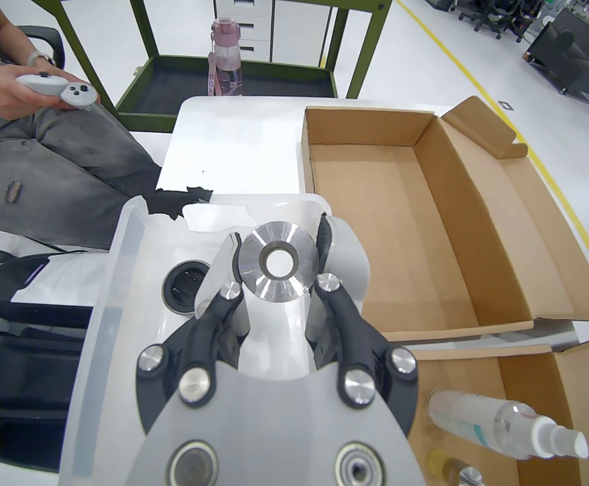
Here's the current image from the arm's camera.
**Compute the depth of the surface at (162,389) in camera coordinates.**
62 millimeters.

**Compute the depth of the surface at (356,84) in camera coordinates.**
492 millimeters.

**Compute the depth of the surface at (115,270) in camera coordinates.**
182 millimeters.

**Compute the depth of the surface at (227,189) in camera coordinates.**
340 millimeters.

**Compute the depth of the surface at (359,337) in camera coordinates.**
70 millimeters.

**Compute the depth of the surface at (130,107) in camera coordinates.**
646 millimeters.

